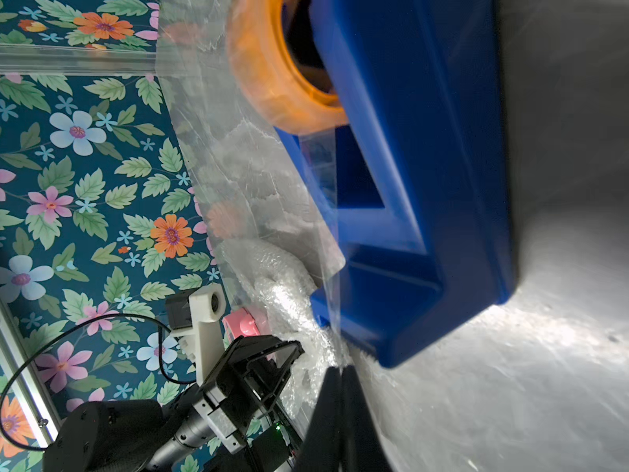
[INFO] estimated depth of point column 480, row 421: 14 cm
[INFO] point column 205, row 391 or point column 411, row 48 nearer camera: Point column 411, row 48
[INFO] more distant: point column 44, row 22 or the orange roll @ column 271, row 82: Point column 44, row 22
[INFO] est. distance the orange roll @ column 271, row 82 to point column 18, row 340: 82 cm
[INFO] nearer to lens (point column 75, row 448 / point column 18, row 340): Point column 75, row 448
[INFO] camera-to-point column 46, row 405 distance: 59 cm
[INFO] point column 75, row 448 to point column 205, row 391 straight line: 11 cm
